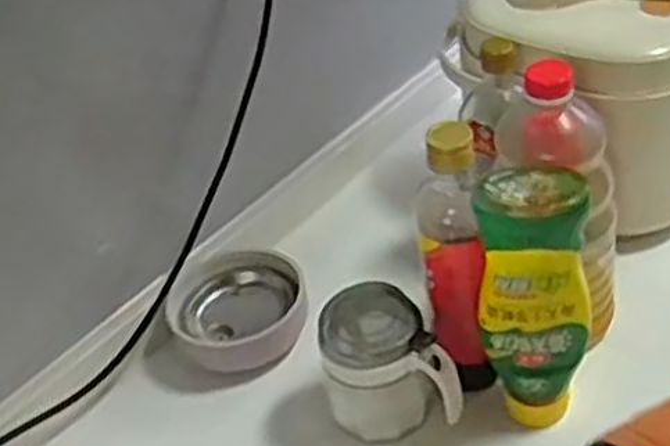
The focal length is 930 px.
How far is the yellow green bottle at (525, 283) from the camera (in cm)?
69.5
